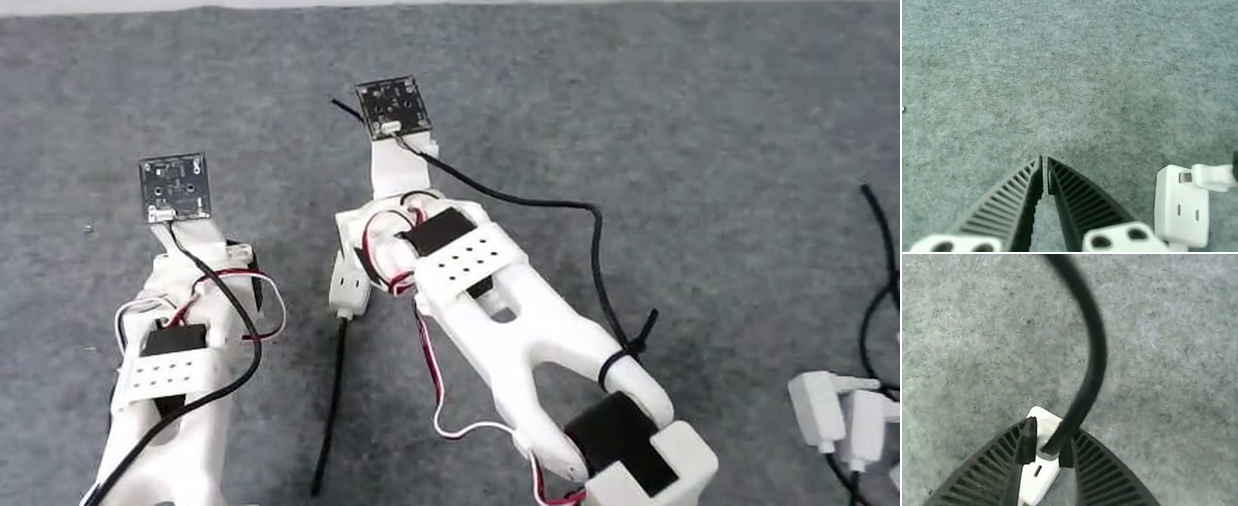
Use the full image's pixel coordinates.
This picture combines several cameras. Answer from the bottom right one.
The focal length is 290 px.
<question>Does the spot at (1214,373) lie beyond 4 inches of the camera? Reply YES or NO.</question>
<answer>YES.</answer>
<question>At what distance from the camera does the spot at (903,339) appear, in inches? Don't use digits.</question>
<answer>Eight inches.</answer>
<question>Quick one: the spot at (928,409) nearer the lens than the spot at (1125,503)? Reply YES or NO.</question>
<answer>NO.</answer>
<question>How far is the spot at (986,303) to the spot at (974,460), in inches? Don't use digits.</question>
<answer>Five inches.</answer>
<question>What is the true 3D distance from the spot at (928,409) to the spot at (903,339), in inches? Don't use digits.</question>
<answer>Two inches.</answer>
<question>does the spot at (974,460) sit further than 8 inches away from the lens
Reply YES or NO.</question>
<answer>NO.</answer>
